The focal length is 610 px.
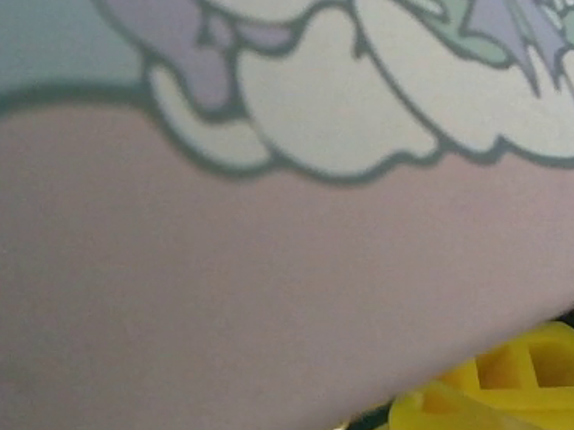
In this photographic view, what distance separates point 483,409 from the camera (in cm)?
7.8

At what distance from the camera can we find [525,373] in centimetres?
11.9

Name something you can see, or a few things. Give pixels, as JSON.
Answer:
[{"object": "tin", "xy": [275, 118]}]

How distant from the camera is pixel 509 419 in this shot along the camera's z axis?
0.075m

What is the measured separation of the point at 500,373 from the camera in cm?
12.3

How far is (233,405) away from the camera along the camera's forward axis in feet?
0.144
